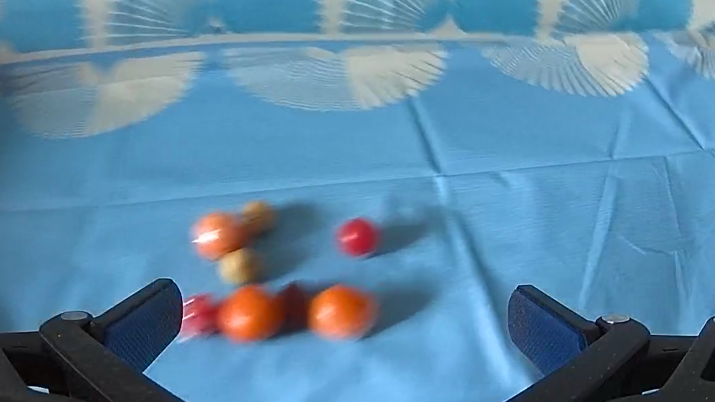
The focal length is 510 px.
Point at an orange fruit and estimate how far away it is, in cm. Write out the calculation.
Pixel: (341, 313)
Edge pixels: (308, 311), (377, 311)
Size in the image = 377 − 308 = 69 px
Actual size ≈ 4.4 cm
Depth = focal length × actual size ÷ size in the image = 510 × 4.4 ÷ 69 = 32.5 cm
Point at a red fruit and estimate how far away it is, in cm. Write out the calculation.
Pixel: (359, 238)
Edge pixels: (337, 237), (378, 237)
Size in the image = 378 − 337 = 41 px
Actual size ≈ 3.0 cm
Depth = focal length × actual size ÷ size in the image = 510 × 3.0 ÷ 41 = 37.3 cm
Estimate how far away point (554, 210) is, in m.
0.399
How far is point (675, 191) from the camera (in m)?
0.407
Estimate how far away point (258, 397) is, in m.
0.281
